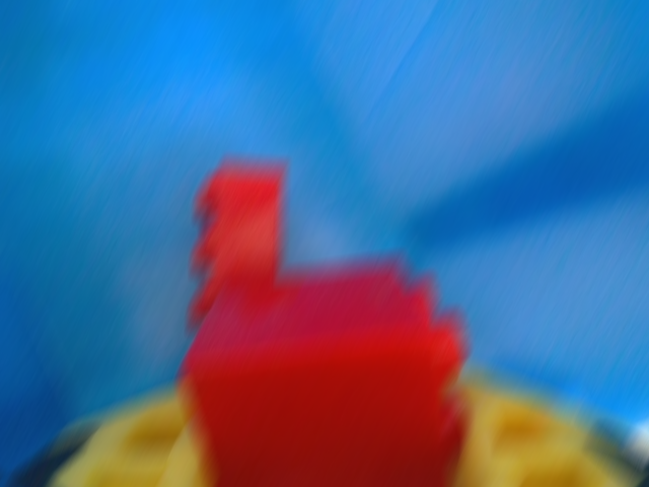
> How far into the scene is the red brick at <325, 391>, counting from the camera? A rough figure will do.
54 mm.
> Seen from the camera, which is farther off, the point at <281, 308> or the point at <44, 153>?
The point at <44, 153>.
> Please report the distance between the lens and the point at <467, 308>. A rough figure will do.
118 mm.
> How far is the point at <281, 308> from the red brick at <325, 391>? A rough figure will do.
18 mm.
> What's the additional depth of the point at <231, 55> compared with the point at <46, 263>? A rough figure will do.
21 mm.
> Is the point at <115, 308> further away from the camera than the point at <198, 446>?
Yes.
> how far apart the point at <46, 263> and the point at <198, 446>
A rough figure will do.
101 mm.
